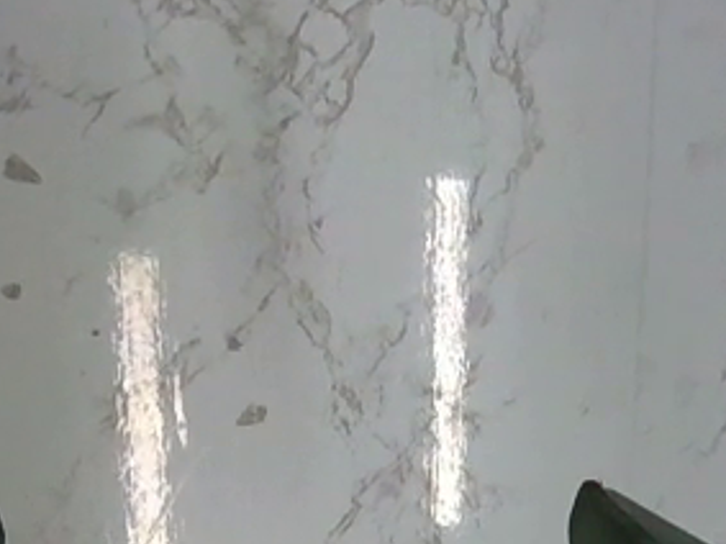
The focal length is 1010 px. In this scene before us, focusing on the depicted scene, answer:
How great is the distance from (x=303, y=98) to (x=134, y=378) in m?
0.102

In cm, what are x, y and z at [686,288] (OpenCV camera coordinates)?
(12.9, 0.8, 41.6)

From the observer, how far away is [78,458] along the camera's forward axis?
0.963 feet

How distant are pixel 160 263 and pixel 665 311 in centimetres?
21.2

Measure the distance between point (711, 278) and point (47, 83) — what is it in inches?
10.85

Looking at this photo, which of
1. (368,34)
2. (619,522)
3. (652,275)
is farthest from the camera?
(652,275)

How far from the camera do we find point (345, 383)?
33.9cm

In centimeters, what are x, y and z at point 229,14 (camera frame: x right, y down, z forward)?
(-4.1, -7.7, 31.0)

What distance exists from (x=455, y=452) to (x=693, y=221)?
0.139 meters

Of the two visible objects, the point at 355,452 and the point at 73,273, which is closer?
the point at 73,273

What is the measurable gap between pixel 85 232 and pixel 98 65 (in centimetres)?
4.7

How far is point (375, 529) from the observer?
1.146 feet

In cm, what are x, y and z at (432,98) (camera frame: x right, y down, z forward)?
(2.2, -5.7, 34.8)

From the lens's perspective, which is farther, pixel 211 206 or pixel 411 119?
pixel 411 119

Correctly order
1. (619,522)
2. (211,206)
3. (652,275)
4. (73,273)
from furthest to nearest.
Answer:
(652,275)
(211,206)
(73,273)
(619,522)

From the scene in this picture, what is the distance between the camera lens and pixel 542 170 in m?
0.374

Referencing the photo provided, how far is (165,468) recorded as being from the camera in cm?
30.8

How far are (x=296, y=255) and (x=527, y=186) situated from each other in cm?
9.5

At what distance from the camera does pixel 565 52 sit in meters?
0.375

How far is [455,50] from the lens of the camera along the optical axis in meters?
0.351

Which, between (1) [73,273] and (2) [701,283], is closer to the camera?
(1) [73,273]

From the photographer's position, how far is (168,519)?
310 millimetres

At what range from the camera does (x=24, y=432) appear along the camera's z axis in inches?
11.22
